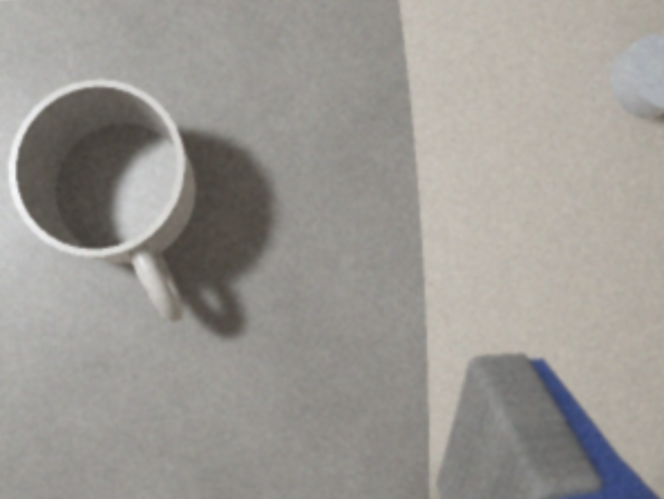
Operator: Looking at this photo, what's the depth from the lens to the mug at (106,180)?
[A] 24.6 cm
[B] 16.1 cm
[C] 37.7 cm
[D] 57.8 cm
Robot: [C]
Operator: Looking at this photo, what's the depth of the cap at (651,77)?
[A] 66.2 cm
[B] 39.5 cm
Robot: [B]
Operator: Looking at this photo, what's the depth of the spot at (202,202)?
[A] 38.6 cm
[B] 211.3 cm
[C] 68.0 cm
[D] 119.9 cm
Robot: [A]
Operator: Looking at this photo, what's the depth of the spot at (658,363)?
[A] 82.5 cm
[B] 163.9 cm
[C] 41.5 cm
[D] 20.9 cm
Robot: [C]
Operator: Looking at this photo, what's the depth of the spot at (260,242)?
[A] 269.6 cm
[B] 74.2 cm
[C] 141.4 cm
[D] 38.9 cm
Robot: [D]
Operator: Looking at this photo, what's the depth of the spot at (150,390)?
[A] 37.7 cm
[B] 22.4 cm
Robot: [A]
